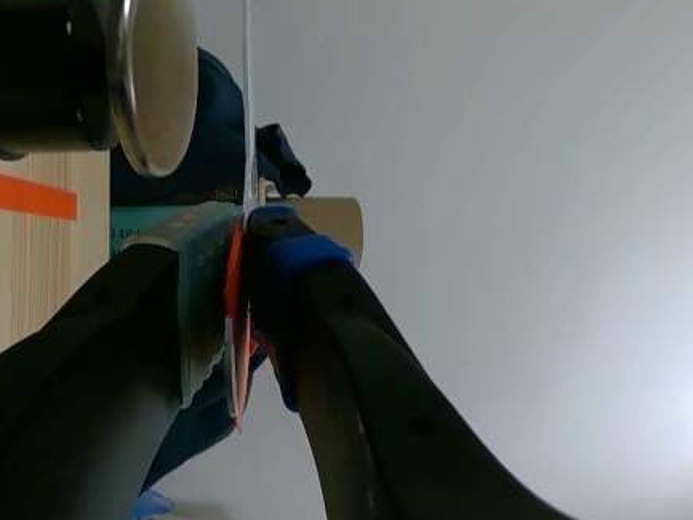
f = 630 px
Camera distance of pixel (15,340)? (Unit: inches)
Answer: 13.6
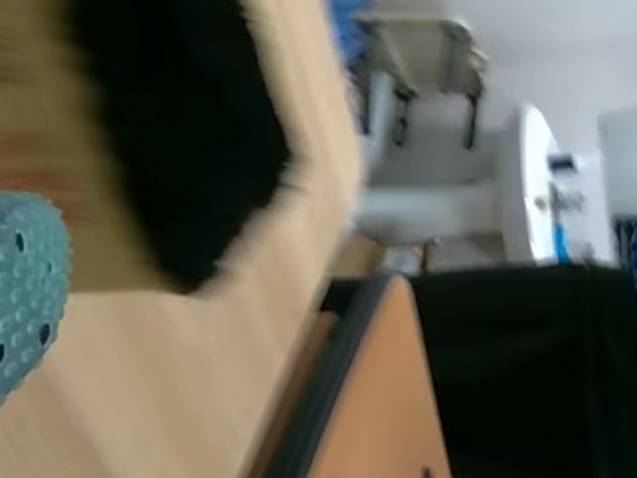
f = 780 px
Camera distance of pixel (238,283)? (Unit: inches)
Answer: 17.4
